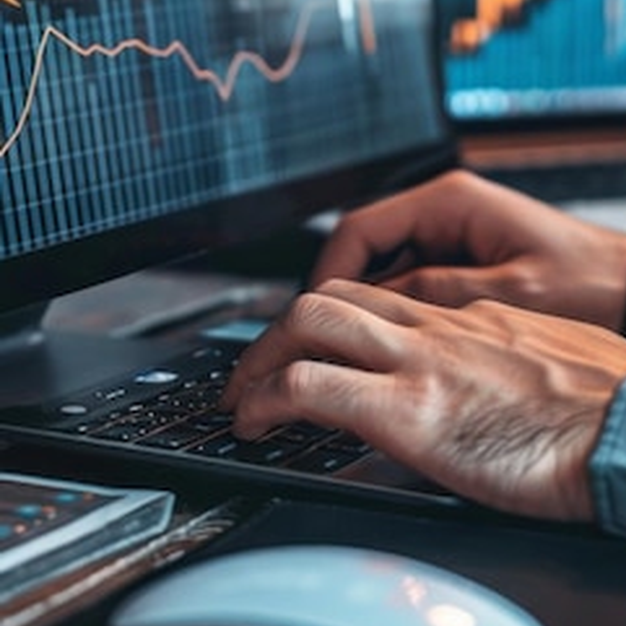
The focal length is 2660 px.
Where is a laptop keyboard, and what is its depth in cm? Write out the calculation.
Pixel: (193, 419)
Edges: (29, 409), (370, 450)
Span in pixels = √((370 − 29)² + (450 − 409)²) = 343 px
True span ≈ 10.9 cm
Distance = focal length × true span / span in pixels = 2660 × 10.9 / 343 = 84.5 cm
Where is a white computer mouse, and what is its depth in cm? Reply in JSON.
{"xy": [338, 619], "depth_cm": 67.7}
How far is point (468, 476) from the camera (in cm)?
77.3
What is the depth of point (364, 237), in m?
1.042
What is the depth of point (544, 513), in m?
0.772
